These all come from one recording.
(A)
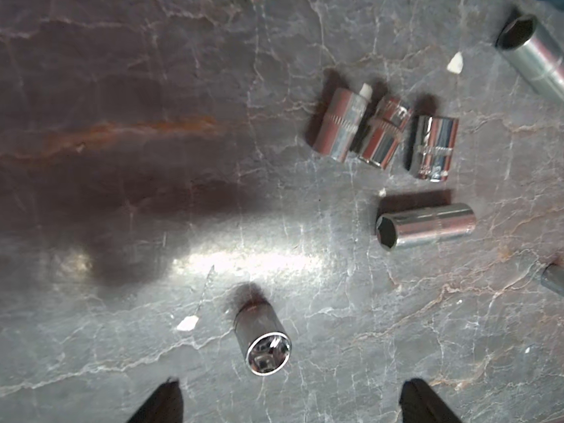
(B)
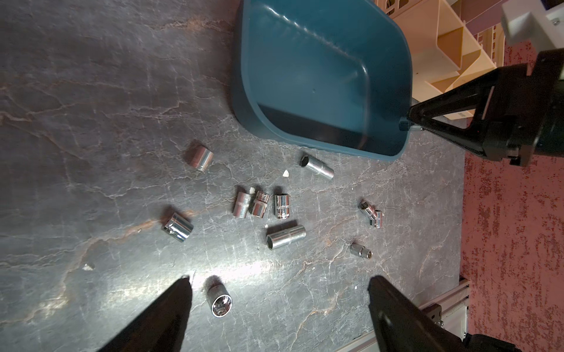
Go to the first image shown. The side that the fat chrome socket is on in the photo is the right.
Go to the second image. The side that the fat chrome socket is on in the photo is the left.
